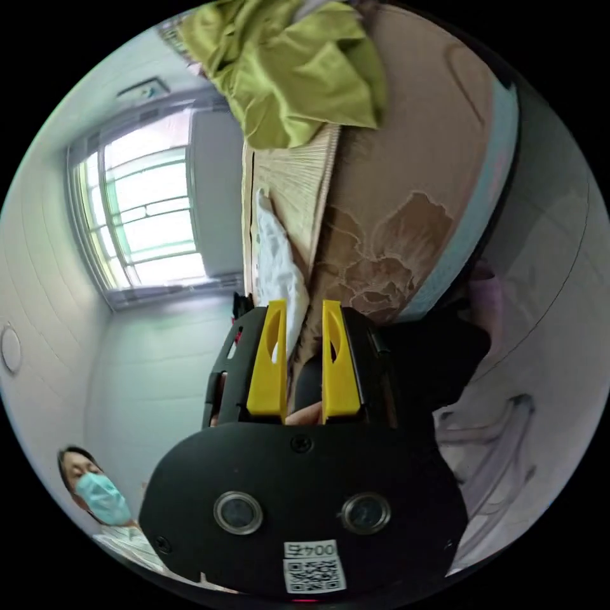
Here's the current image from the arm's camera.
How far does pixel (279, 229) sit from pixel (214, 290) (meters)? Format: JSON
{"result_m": 3.42}

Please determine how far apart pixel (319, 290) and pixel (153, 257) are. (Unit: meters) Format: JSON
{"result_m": 3.64}

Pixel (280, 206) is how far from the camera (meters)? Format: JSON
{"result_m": 0.39}

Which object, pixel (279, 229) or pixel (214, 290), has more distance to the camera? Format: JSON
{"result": "pixel (214, 290)"}

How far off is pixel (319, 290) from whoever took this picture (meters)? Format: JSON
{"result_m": 0.29}

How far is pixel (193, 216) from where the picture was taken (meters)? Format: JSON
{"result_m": 2.24}

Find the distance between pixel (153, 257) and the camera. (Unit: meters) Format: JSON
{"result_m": 2.44}

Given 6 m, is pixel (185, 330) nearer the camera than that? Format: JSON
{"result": true}

